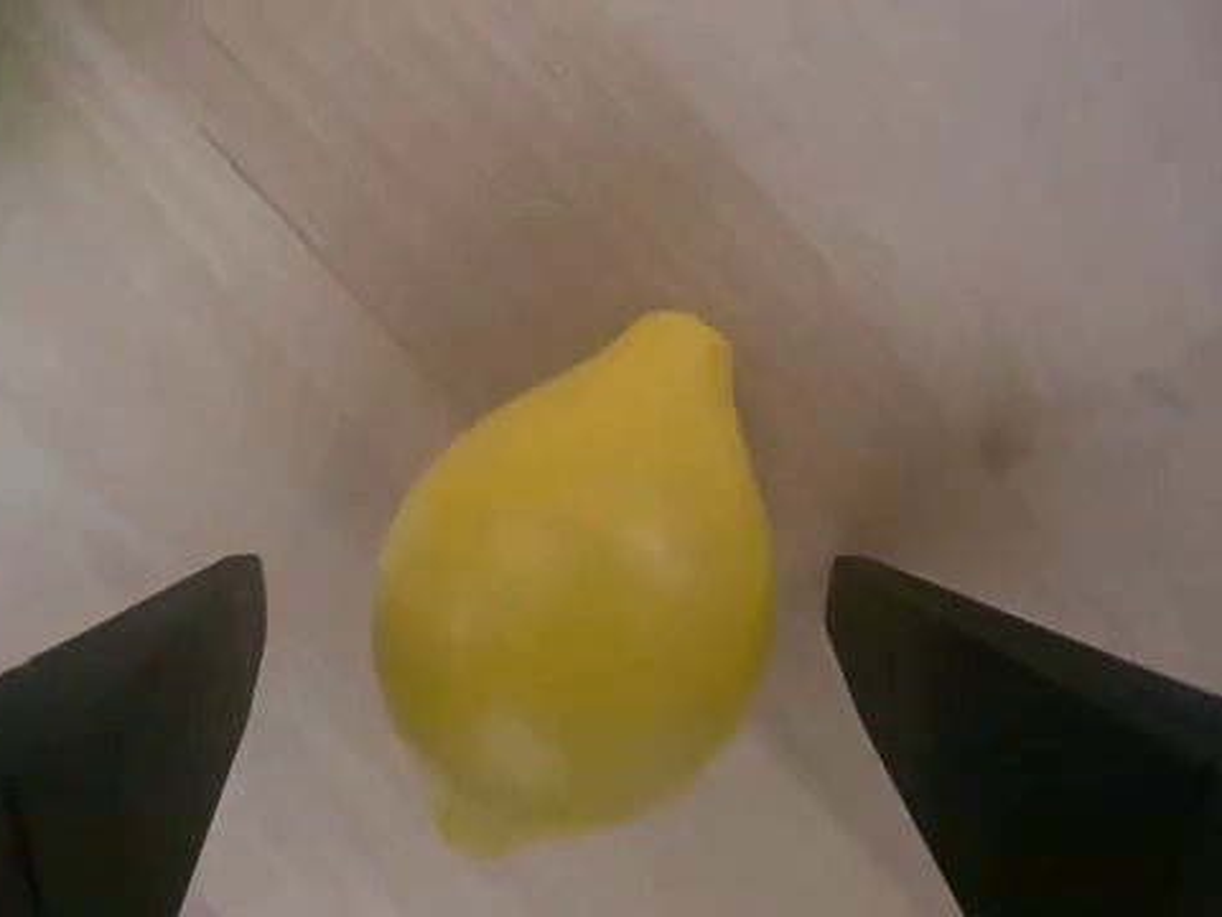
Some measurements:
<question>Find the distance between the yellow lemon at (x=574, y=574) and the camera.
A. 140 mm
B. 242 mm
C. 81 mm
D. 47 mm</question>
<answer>C</answer>
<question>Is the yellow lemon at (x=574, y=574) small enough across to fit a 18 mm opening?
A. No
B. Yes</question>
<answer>A</answer>
